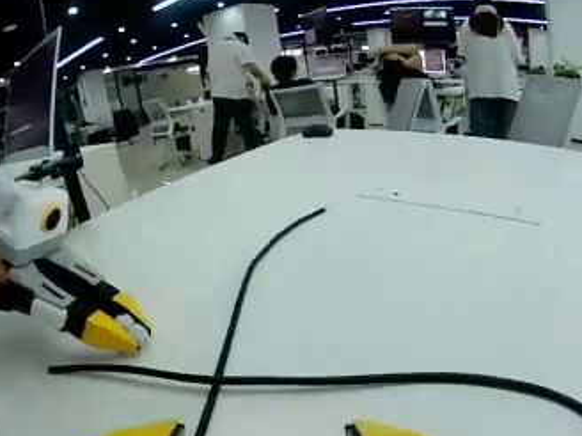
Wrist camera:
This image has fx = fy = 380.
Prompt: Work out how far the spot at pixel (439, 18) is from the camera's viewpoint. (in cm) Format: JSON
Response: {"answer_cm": 274.8}

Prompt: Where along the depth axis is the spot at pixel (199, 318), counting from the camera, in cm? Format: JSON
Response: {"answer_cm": 33.4}

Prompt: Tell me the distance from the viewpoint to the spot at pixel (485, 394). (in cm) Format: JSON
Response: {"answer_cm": 20.8}

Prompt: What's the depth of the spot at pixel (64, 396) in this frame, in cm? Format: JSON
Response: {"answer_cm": 24.0}

